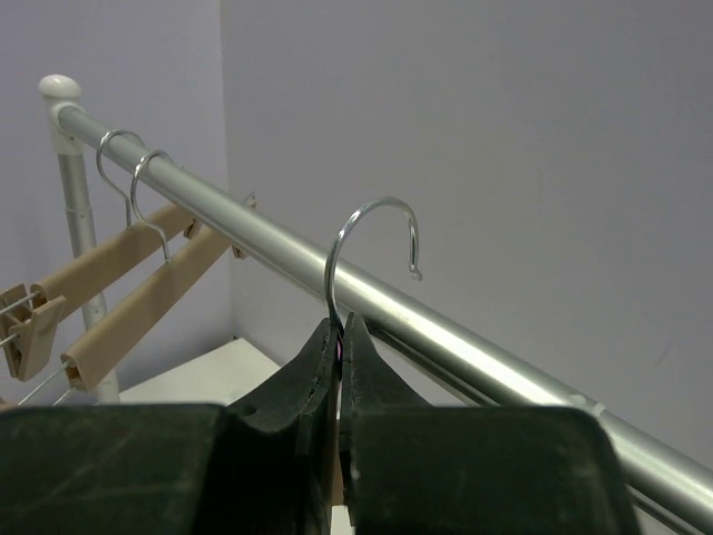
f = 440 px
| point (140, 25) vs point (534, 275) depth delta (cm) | 12.2 |
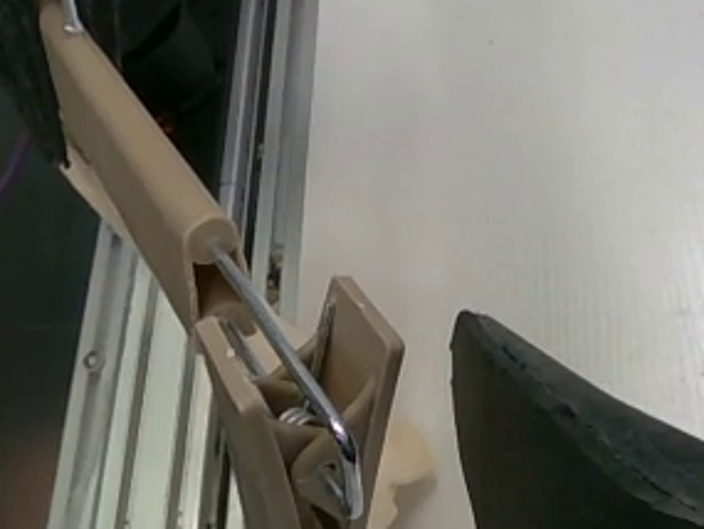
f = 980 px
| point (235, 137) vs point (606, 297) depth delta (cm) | 10.7 |
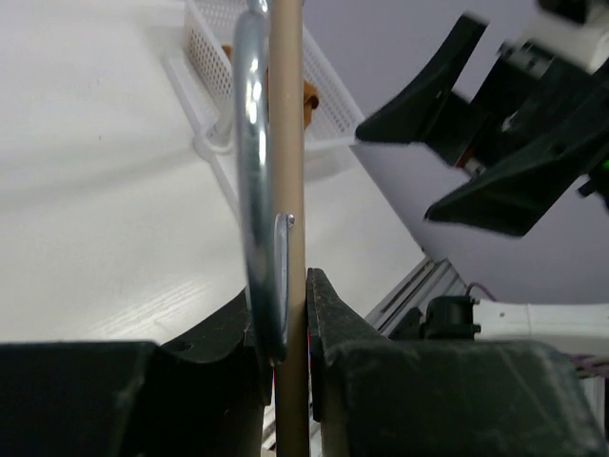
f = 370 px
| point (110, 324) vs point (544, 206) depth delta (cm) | 15.7 |
